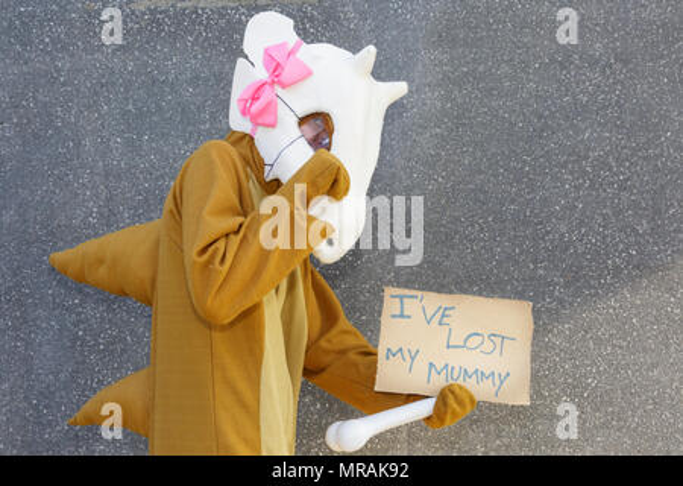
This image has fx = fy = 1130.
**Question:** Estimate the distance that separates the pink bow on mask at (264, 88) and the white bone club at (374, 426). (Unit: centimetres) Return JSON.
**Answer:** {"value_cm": 69}

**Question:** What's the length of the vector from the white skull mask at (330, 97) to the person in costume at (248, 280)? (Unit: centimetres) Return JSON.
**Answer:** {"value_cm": 40}

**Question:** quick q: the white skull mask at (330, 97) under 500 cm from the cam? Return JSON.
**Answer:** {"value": true}

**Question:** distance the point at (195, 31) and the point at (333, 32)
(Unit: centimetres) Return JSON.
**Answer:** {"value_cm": 33}

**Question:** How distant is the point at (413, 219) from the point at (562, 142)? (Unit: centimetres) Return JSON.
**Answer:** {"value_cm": 40}

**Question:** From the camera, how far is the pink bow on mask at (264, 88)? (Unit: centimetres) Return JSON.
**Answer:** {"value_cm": 219}

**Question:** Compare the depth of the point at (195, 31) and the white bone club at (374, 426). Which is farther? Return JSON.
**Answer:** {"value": "point at (195, 31)"}

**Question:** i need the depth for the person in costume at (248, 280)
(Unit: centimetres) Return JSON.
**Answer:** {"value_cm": 208}

